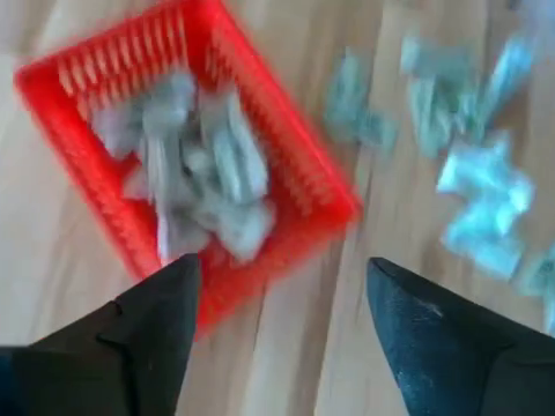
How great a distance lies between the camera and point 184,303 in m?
0.090

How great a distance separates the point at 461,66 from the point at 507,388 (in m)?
0.293

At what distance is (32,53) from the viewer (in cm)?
22.6

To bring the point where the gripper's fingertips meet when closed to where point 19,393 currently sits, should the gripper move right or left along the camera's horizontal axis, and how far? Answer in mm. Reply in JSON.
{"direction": "left", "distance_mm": 30}

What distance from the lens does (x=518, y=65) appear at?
0.298 meters

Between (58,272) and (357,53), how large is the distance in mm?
249

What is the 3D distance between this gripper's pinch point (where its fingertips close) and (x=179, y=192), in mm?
120

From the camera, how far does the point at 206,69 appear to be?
237 millimetres

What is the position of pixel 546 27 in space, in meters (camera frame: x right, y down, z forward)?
(0.223, -0.151, 0.324)

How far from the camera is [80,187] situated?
0.547 feet

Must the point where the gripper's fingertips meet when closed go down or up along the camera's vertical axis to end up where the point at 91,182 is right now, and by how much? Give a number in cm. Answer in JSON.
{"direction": "up", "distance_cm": 3.3}

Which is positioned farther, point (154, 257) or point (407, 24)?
point (407, 24)

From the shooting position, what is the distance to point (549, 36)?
32.3 cm

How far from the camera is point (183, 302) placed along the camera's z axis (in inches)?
3.50

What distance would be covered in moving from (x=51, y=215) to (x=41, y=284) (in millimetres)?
40

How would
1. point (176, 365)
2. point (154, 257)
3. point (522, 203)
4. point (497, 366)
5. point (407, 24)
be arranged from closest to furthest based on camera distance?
point (497, 366) < point (176, 365) < point (154, 257) < point (522, 203) < point (407, 24)

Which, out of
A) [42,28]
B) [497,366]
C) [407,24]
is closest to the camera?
[497,366]

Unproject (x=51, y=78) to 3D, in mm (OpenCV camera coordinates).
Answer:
(-114, -65, 181)

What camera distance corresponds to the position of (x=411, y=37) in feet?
0.960

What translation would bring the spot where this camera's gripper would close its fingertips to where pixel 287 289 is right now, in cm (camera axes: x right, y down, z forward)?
(0.2, 3.1, 12.6)

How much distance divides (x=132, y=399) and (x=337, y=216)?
15.3 cm

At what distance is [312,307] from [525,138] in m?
0.215

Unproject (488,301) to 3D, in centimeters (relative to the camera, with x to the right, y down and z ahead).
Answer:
(14.6, 6.5, 26.6)

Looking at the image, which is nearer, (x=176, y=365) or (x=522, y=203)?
(x=176, y=365)

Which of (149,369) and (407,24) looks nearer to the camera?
(149,369)

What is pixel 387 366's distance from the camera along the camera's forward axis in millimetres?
242

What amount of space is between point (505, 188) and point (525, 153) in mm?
55
